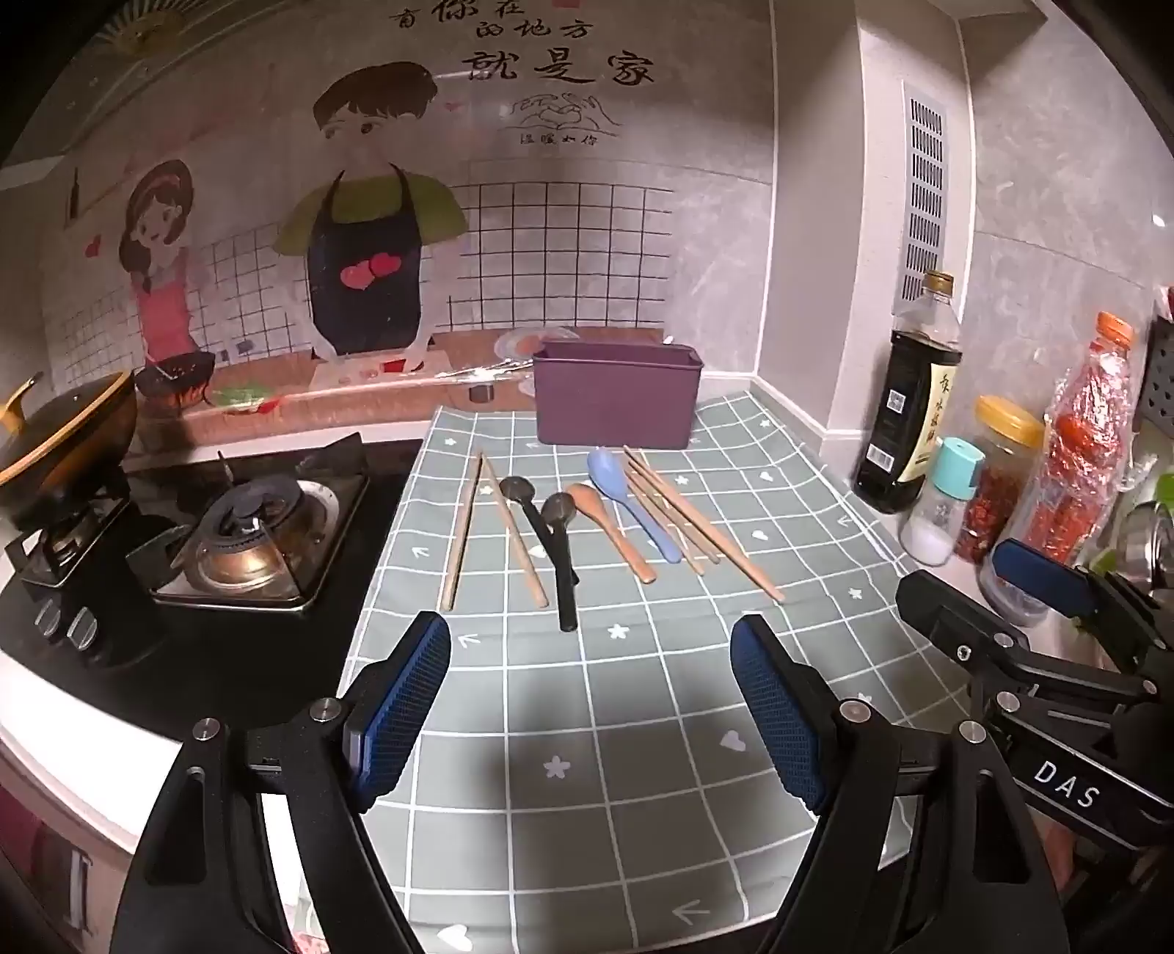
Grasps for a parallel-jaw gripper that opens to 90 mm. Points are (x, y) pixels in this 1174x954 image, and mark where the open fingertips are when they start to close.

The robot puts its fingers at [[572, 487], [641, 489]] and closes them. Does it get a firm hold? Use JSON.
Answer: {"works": false, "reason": "slips"}

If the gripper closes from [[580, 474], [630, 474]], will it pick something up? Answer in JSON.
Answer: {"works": true}

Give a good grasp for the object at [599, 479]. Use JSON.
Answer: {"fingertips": [[577, 477], [636, 481]]}

